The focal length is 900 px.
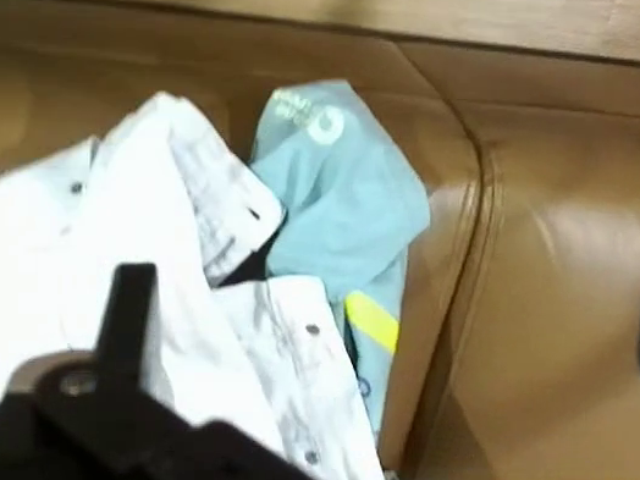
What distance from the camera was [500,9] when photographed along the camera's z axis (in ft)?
3.50

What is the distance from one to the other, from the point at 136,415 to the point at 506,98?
28.22 inches

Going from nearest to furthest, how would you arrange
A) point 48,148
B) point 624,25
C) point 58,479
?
point 58,479 < point 48,148 < point 624,25

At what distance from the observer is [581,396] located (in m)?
0.75

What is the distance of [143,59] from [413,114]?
212mm

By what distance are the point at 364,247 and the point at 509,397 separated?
218mm

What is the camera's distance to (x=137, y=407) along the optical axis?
11.1 centimetres

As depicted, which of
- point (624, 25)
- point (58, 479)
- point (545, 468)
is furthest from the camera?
point (624, 25)

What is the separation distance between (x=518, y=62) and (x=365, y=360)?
17.24 inches

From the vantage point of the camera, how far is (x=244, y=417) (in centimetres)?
51.4

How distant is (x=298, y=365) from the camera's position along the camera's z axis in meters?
0.60

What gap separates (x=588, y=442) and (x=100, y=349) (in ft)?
2.32

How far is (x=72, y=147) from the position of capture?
1.909 ft

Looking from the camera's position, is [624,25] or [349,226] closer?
[349,226]

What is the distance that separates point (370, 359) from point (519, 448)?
0.726 feet

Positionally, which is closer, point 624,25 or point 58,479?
point 58,479

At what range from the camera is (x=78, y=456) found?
0.10m

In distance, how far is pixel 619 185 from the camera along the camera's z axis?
2.253 feet

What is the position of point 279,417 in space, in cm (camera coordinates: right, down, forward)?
(-2.8, 11.7, 59.8)

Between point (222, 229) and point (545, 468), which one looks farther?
point (545, 468)

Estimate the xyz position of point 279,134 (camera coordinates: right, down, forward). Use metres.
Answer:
(-0.028, -0.071, 0.602)

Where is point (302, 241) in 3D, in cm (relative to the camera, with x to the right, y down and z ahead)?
(-1.3, 0.1, 60.6)

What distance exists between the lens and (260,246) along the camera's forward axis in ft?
2.01
